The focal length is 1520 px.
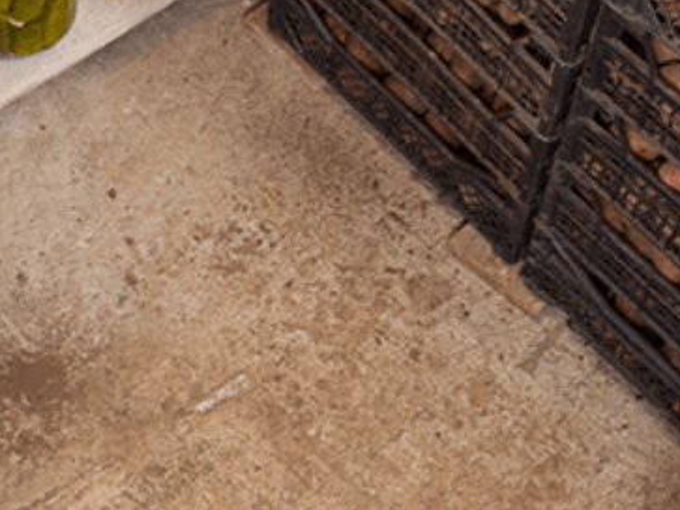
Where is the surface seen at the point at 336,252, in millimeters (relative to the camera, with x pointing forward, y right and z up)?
(3142, -9, 6)

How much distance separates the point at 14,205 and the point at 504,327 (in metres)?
1.04

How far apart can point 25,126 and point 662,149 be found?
1397 mm

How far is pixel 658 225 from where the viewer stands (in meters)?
2.66

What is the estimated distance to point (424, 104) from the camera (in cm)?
308

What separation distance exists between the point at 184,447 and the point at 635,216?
932 mm

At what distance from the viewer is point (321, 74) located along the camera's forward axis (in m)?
3.34

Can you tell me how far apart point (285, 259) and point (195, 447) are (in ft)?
1.47

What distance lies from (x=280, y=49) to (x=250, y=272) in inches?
22.9

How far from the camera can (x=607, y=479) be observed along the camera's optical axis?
2956mm

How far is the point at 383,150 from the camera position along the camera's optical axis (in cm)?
330

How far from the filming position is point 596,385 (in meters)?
3.06

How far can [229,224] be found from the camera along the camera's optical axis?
314cm

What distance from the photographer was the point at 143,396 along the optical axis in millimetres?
2941

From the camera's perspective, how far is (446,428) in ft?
9.74

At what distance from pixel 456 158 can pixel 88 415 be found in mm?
888

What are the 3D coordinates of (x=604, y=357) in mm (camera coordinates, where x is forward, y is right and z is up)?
(3085, 513, -198)

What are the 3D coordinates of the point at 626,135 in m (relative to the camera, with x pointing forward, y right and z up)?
(2.61, 0.48, 0.20)

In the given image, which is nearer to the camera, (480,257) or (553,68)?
(553,68)
